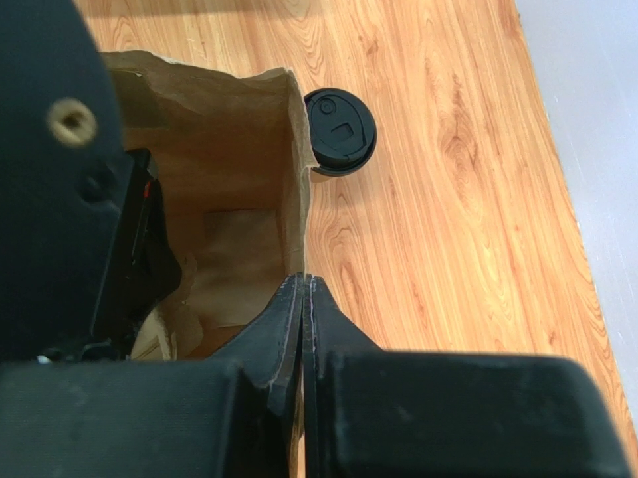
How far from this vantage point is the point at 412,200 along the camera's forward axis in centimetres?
54.0

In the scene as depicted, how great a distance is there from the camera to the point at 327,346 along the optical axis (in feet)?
0.278

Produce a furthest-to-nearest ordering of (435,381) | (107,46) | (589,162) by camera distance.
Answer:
1. (589,162)
2. (107,46)
3. (435,381)

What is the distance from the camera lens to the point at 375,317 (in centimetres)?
50.7

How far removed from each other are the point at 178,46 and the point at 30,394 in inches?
20.89

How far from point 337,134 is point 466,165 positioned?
0.234 metres

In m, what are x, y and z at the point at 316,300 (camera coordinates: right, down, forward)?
(-0.001, 0.017, 0.116)

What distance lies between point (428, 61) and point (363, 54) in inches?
3.60

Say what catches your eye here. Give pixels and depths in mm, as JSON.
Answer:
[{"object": "takeout coffee", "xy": [341, 132], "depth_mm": 415}]

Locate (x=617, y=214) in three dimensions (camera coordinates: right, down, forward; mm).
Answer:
(373, -30, 545)

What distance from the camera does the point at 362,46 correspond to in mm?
551

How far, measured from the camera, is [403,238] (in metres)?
0.530

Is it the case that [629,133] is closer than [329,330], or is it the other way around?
[329,330]

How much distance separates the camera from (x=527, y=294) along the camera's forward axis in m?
0.566

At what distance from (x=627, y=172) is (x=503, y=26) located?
0.265 metres

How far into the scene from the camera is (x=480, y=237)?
55.9cm

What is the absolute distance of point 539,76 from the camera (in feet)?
2.007

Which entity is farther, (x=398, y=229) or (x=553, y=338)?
(x=553, y=338)
